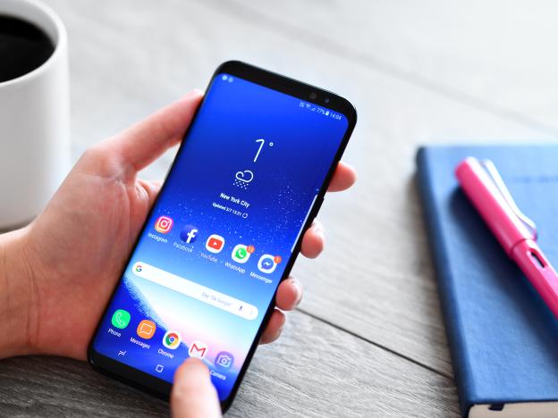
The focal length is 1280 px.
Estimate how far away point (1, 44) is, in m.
0.545
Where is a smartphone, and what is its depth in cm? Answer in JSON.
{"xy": [222, 229], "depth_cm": 51.6}
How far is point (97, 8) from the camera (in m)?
0.681
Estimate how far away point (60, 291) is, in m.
0.520
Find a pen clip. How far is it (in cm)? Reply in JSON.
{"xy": [508, 196], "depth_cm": 56.7}
